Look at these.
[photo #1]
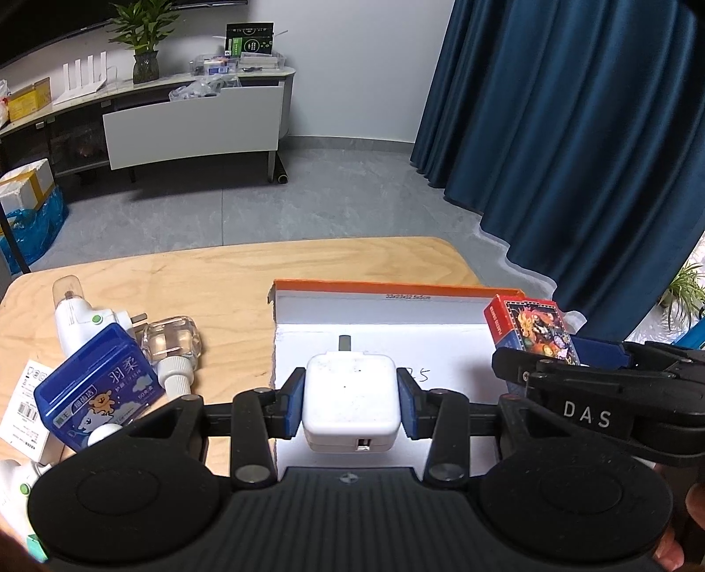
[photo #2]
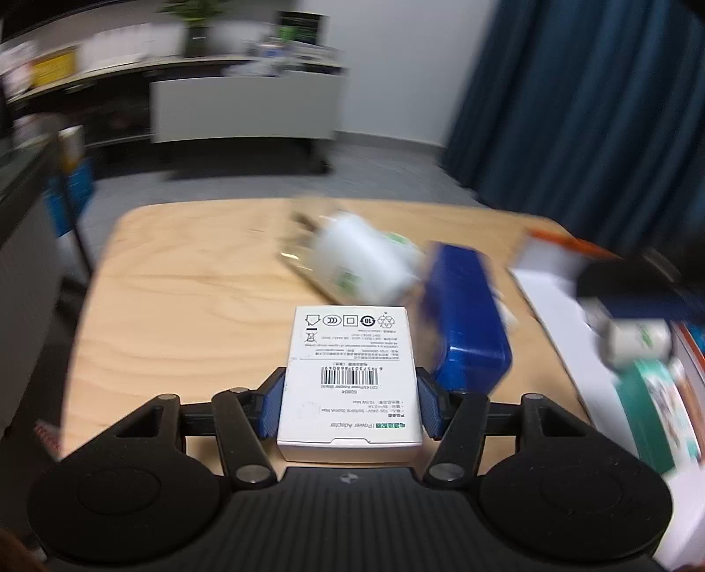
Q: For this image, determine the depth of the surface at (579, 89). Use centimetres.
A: approx. 80.3 centimetres
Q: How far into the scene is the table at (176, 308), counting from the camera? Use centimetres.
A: approx. 21.3 centimetres
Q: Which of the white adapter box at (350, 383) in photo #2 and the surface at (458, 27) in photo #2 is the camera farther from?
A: the surface at (458, 27) in photo #2
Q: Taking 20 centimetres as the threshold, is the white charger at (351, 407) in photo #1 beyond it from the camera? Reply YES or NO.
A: NO
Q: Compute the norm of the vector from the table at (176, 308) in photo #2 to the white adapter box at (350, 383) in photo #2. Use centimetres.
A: approx. 14.9 centimetres
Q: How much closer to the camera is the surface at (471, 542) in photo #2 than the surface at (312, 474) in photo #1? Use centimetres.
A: 2.0 centimetres
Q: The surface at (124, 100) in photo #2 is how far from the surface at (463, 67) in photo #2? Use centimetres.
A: approx. 157.3 centimetres
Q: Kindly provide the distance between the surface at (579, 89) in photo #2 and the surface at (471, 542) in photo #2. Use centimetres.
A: approx. 139.9 centimetres
